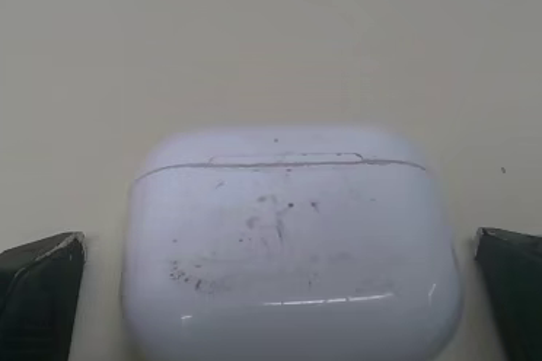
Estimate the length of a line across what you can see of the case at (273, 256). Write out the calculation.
True size ≈ 5.0 cm
Opposite edges: (124, 256), (456, 256)
Apparent size = 456 - 124 = 332 px
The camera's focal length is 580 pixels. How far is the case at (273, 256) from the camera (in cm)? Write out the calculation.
Depth = focal length × true size / apparent size = 580 × 5.0 / 332 = 8.7 cm
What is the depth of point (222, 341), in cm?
7.9
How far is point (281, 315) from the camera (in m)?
0.078
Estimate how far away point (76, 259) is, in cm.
9.6
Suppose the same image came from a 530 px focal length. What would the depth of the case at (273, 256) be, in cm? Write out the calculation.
Depth = focal length × true size / apparent size = 530 × 5.0 / 332 = 8.0 cm
